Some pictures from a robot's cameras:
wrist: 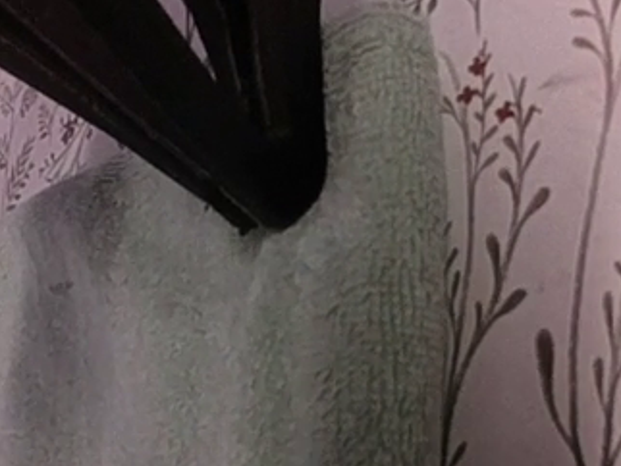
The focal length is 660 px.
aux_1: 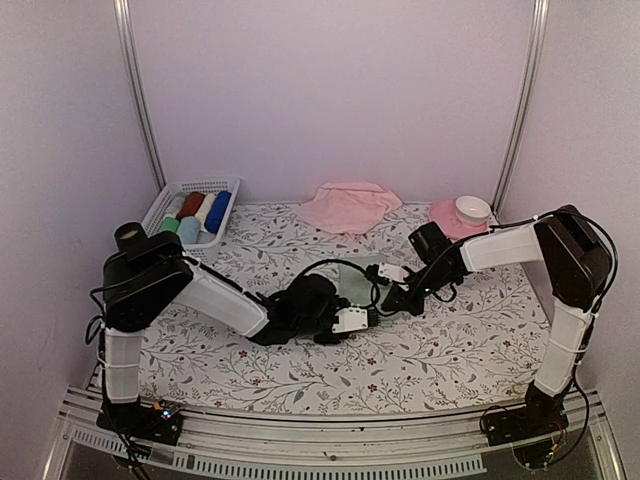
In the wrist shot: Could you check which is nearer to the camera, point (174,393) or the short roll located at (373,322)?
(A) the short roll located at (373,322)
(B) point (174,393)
A

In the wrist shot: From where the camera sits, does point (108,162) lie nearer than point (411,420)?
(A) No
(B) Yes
A

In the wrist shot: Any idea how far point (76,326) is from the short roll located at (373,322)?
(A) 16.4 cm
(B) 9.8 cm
B

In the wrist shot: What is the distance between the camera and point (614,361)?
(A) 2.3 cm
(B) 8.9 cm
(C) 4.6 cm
B

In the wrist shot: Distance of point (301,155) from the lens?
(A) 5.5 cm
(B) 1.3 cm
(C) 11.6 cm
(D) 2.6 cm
C

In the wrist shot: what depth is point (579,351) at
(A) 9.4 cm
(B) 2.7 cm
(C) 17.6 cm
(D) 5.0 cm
A

